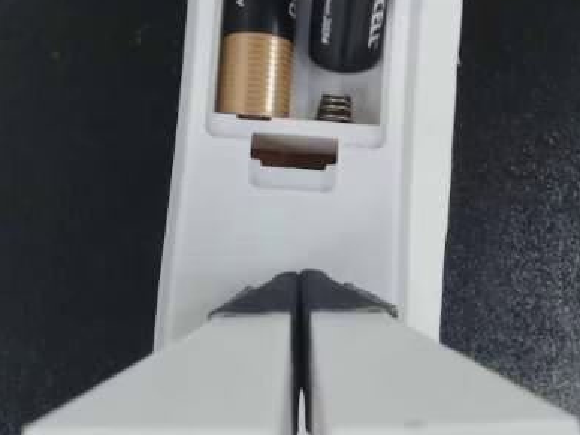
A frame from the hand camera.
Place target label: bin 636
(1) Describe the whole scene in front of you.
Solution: A white device that looks like a remote control lies on a dark surface with its battery compartment open. Two batteries are in the compartment, one with a copper-coloured end and one whose visible part is black, with a metal spring near it. Two white gripper fingers with dark tips come in from the bottom of the view.
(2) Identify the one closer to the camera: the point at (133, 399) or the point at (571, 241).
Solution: point at (133, 399)
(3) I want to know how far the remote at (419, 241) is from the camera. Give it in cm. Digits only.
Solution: 17.8
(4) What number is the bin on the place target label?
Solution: Bin 636
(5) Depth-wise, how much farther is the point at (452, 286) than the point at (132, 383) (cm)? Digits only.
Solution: 11.0
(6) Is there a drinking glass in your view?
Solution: No, there isn't.
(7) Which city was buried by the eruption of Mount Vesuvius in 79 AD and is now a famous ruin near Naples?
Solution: Pompeii was buried by that eruption.
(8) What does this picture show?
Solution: It shows your gripper over a white device with an open compartment holding batteries, on a dark surface.
